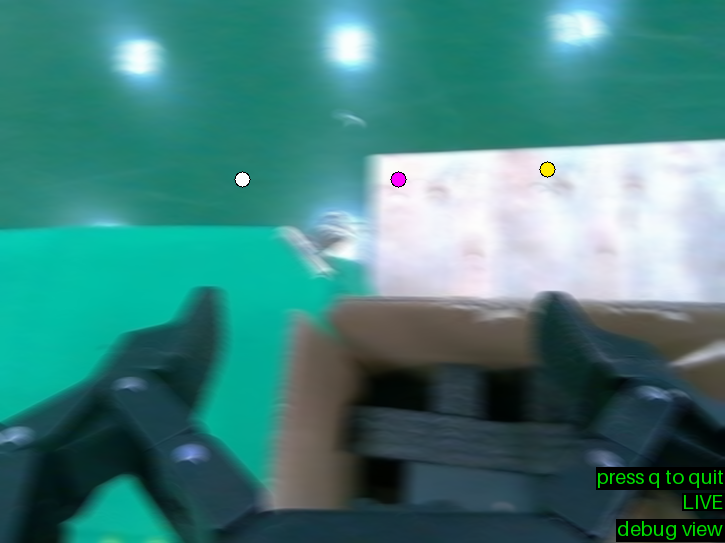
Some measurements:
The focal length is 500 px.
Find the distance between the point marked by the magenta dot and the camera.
Roughly 590 mm
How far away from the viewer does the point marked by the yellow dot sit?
Roughly 563 mm
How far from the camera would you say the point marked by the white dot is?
Roughly 621 mm
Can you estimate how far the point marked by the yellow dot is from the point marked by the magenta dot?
Roughly 169 mm
